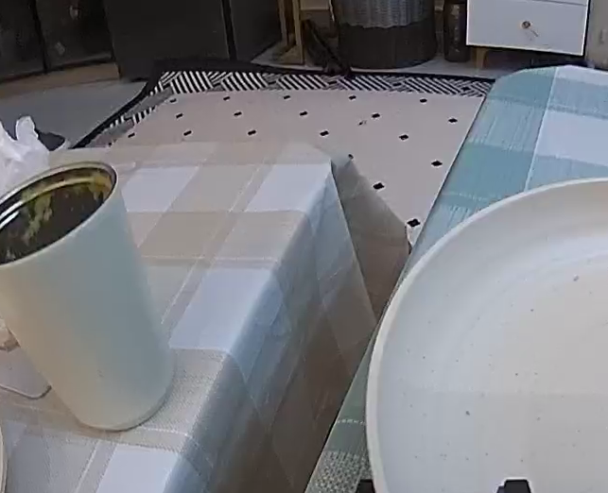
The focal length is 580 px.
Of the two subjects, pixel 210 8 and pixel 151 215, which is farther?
pixel 210 8

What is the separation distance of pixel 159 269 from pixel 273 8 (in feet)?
5.577

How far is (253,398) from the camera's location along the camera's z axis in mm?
357

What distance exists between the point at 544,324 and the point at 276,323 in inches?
9.93

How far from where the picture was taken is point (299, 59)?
72.96 inches

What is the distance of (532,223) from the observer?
0.581 feet

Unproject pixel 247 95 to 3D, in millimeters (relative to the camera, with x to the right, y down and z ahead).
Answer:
(-177, -439, 1658)

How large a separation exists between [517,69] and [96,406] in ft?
5.292

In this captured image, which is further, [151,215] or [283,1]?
[283,1]

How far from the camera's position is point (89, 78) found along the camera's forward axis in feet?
6.886

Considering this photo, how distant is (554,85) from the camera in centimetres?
39.4

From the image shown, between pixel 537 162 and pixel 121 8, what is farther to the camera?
pixel 121 8

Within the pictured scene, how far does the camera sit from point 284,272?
15.79 inches

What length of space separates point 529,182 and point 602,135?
0.086 m

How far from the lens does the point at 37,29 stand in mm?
2053

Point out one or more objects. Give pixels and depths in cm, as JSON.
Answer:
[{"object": "tall cup", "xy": [77, 312], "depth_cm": 24.7}]

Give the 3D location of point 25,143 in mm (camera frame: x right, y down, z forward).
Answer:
(-258, -101, 484)

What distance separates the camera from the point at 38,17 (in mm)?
2013
